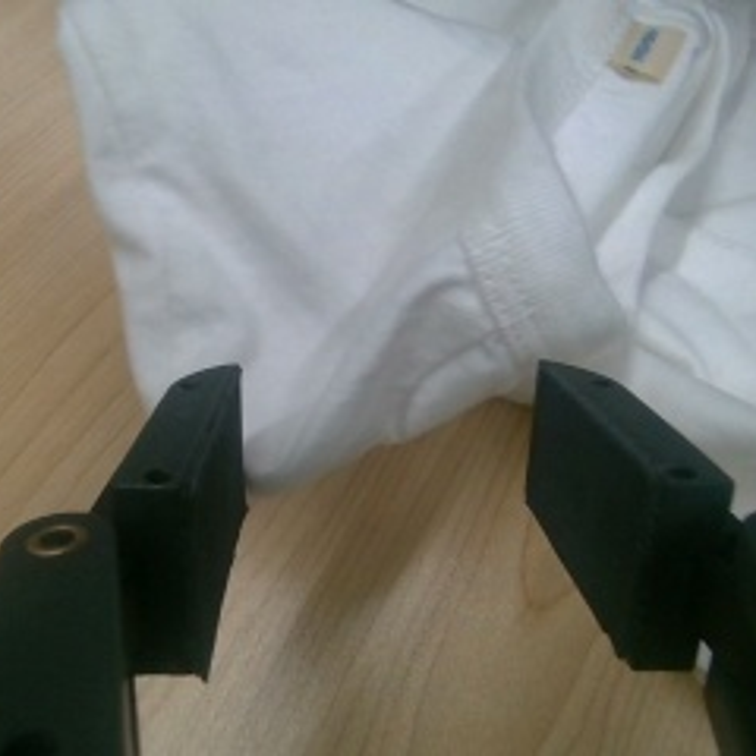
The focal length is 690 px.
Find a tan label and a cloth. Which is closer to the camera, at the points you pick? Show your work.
Tan label: at (644, 55), depth ≈ 17.0 cm
Cloth: at (423, 203), depth ≈ 12.0 cm
Comparison: 12.0 < 17.0
Answer: cloth
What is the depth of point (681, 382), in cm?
14.4
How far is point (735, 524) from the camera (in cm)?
6.9
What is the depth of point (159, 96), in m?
0.139
